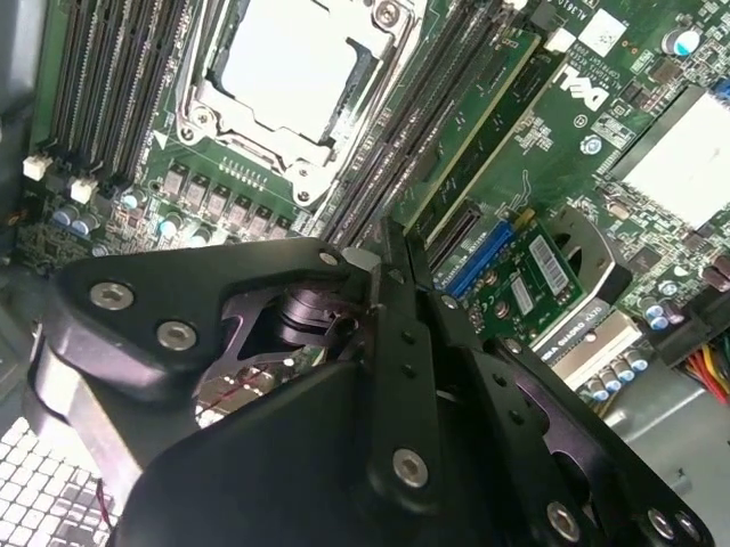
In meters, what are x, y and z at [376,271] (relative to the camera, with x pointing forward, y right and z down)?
(0.129, 0.004, 0.000)

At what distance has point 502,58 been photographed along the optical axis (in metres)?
0.160

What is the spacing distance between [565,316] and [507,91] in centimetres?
8.5

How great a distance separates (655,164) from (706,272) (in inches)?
2.91

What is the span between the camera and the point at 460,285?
215 millimetres

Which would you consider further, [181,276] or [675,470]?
[675,470]

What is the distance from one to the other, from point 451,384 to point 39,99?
20.4 centimetres

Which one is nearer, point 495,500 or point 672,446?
point 495,500

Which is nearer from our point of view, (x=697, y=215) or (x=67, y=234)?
(x=697, y=215)

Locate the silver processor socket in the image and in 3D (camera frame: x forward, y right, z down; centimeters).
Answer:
(298, 68), at (17.0, -2.5, -7.6)

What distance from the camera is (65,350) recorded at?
0.221 feet

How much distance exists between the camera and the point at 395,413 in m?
0.073

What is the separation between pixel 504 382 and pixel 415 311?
31 mm

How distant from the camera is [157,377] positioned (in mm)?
66

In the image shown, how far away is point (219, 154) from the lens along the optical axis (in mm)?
198

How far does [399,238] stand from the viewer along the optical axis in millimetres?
157

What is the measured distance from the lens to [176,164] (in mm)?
200

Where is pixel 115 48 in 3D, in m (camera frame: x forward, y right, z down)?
(0.177, -0.098, -0.088)
